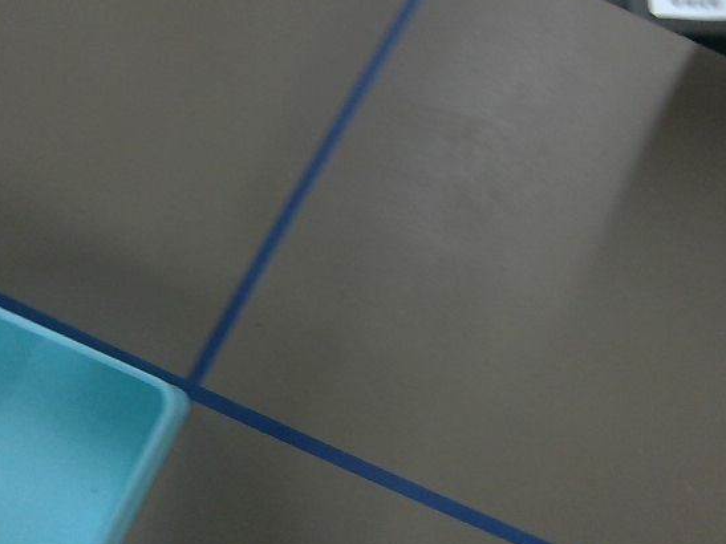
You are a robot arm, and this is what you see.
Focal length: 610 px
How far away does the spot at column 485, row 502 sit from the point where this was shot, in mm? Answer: 404mm
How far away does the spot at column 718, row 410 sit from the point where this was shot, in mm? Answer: 427mm
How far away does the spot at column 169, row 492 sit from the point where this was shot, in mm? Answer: 389mm
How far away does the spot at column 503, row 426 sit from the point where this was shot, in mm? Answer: 412mm
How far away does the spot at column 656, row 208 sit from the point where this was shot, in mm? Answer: 447mm
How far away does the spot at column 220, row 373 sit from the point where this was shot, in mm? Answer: 403mm
